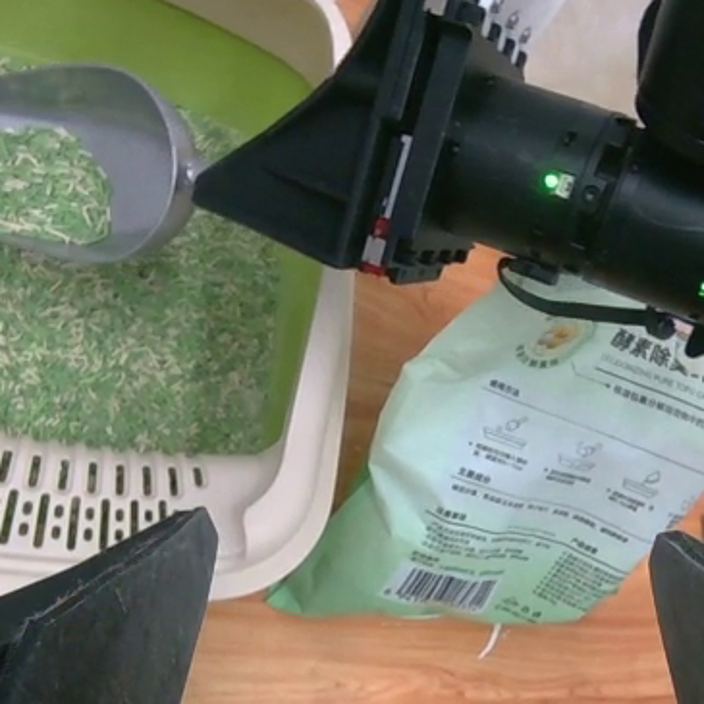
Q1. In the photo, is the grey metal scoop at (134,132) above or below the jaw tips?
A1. The grey metal scoop at (134,132) appears above the jaw tips in the photo.

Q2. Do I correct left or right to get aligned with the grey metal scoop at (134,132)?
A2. To bring the tool in line with the grey metal scoop at (134,132), nudge it left.

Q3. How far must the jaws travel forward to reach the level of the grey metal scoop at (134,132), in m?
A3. The forward offset of the grey metal scoop at (134,132) from the gripper's fingertips along the tool axis is 0.221 m.

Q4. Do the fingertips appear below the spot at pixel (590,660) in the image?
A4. No.

